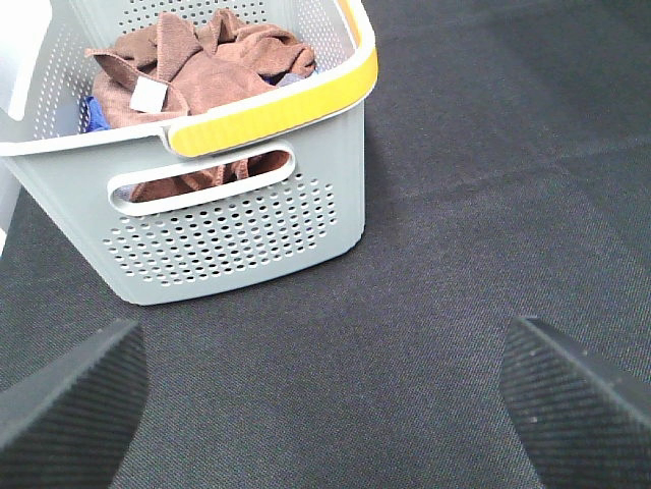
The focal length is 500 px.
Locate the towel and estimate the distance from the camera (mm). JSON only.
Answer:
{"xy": [194, 71], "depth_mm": 524}

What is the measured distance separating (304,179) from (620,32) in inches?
20.42

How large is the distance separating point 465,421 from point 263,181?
8.41 inches

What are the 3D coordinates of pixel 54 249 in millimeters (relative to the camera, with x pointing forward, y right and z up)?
(486, -258, -26)

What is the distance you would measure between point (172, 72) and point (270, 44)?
0.369ft

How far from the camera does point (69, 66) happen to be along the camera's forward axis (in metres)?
0.499

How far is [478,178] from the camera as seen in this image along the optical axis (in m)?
0.493

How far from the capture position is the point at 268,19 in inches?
24.12

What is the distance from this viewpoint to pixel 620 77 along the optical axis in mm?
574

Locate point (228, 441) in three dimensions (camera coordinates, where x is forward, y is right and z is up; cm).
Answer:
(35.2, -6.6, -15.3)

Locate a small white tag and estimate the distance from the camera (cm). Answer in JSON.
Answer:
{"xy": [151, 94], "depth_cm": 47.7}

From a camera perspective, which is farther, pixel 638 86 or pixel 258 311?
pixel 638 86

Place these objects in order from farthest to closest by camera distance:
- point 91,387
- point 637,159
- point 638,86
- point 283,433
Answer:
point 638,86 → point 637,159 → point 283,433 → point 91,387

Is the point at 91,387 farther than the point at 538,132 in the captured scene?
No

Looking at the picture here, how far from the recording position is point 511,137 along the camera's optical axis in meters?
0.527

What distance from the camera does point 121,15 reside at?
577 millimetres

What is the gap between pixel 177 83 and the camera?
1.692 ft

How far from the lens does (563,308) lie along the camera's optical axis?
0.394m

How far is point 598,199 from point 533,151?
80mm
